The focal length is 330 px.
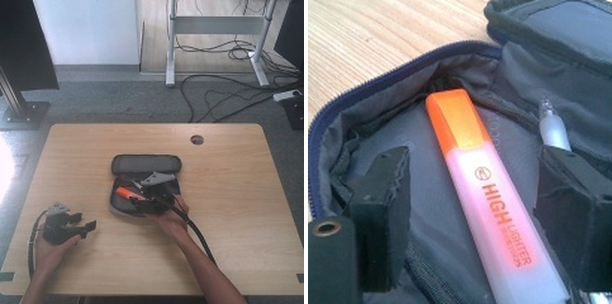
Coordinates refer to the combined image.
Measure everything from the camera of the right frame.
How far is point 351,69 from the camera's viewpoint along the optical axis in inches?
8.89

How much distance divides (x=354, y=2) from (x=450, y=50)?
15.5cm

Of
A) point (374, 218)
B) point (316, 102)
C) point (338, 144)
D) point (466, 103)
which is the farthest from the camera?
point (316, 102)

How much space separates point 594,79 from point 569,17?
0.063 meters

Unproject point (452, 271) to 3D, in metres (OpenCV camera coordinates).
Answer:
(-0.003, 0.048, 0.129)

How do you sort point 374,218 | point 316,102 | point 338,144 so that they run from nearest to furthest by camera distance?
1. point 374,218
2. point 338,144
3. point 316,102

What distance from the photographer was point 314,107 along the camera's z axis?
207 millimetres

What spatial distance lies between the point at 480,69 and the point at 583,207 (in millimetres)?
134

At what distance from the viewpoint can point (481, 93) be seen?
0.614 ft

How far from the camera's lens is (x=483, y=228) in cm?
13.1

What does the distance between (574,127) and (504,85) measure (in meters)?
0.046

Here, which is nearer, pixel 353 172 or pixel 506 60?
pixel 353 172

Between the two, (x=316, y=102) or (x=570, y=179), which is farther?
(x=316, y=102)

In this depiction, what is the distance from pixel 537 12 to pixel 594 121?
0.081 m

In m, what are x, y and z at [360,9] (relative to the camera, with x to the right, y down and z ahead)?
(-0.084, -0.121, 0.271)

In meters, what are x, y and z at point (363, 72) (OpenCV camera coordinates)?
(-0.067, -0.056, 0.223)

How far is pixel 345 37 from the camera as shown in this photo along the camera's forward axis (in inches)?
9.78

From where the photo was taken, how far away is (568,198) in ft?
0.266

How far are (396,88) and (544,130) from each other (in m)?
0.076

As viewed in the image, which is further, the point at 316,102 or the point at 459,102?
the point at 316,102

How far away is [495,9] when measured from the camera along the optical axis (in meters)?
0.198

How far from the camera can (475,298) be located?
0.123 m

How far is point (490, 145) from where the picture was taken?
6.11 inches
